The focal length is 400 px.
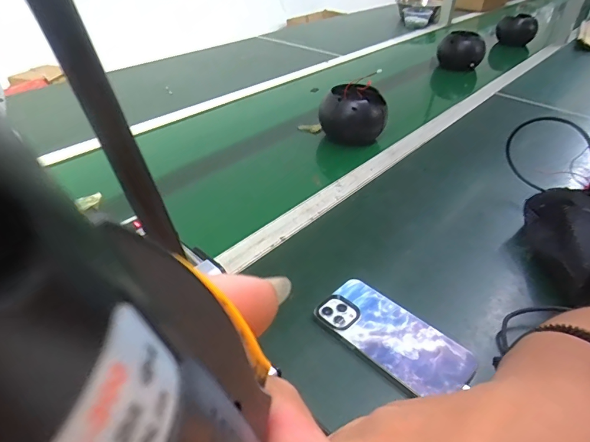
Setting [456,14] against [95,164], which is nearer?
[95,164]

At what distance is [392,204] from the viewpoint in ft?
2.054

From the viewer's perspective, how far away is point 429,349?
0.412 meters

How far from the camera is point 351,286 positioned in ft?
1.574

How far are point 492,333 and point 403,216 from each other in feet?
0.695

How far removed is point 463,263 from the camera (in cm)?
54.2

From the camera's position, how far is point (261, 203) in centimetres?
95.9

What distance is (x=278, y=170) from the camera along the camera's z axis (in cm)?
91.1

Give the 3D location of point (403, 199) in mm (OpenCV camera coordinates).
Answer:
(171, -34, 638)

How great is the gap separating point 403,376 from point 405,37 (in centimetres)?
142.6

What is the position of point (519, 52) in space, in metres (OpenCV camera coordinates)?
(0.632, -0.474, 1.139)

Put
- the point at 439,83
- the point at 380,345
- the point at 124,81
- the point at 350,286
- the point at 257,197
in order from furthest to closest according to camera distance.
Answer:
the point at 124,81 → the point at 439,83 → the point at 257,197 → the point at 350,286 → the point at 380,345

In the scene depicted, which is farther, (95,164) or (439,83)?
(439,83)

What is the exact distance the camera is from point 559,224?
515 mm

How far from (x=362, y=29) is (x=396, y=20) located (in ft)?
0.581

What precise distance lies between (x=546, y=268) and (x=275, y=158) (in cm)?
57.5

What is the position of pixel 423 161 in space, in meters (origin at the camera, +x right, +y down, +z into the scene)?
(0.225, -0.104, 0.706)

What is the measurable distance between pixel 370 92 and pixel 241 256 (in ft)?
1.421

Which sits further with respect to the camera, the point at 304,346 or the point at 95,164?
the point at 95,164

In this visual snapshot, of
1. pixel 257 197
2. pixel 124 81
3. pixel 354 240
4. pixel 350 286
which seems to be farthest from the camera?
pixel 124 81

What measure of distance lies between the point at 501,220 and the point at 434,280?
0.182m

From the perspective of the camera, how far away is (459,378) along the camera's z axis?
1.266ft

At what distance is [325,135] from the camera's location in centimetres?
80.8
